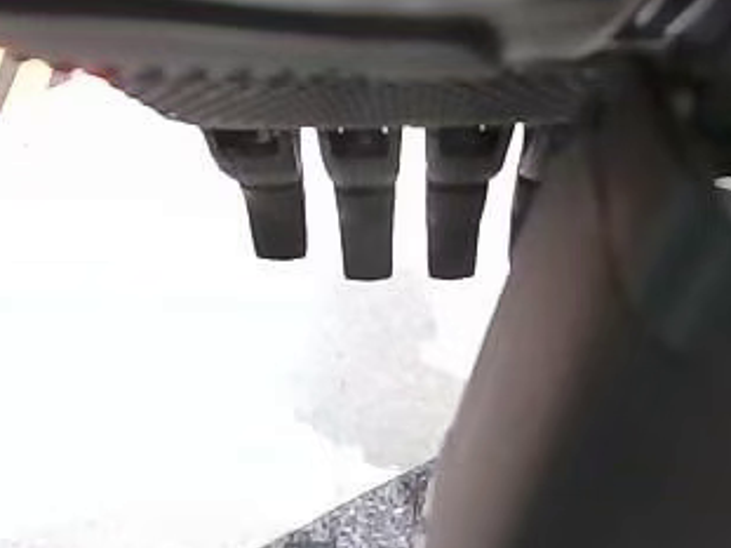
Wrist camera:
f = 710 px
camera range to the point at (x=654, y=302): 9.9cm
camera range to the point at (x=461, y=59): 7.0cm
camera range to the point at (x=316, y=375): 57.5cm
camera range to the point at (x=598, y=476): 10.9cm
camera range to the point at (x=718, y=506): 10.7cm
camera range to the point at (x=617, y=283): 10.3cm
